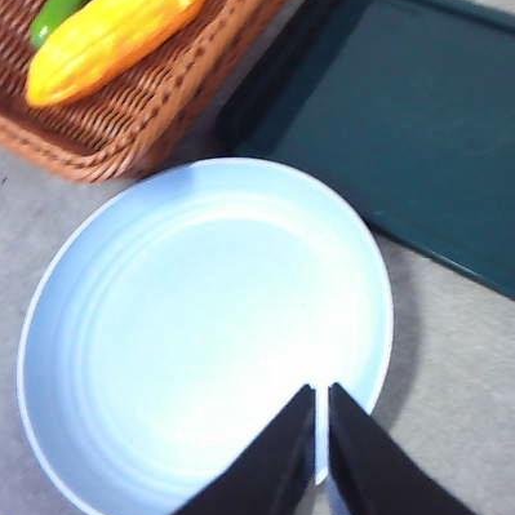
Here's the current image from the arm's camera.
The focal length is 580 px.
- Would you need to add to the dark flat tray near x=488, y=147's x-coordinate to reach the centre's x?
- No.
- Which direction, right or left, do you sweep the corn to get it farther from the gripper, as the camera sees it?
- Left.
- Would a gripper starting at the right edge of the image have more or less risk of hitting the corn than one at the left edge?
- Less.
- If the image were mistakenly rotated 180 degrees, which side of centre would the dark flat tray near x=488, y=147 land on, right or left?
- Left.
